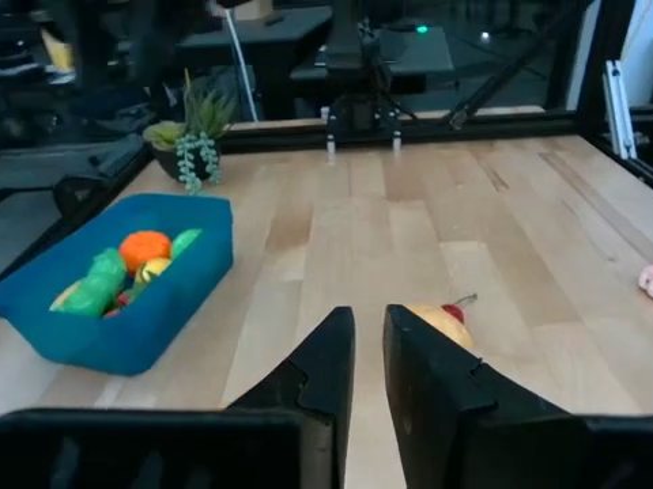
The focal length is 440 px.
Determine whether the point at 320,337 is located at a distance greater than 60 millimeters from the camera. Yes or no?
Yes.

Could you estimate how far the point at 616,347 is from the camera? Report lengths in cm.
32.5

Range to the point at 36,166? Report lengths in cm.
325.4

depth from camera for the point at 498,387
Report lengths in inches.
2.5

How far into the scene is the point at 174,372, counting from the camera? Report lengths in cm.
33.7

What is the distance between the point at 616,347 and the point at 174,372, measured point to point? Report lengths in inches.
13.2

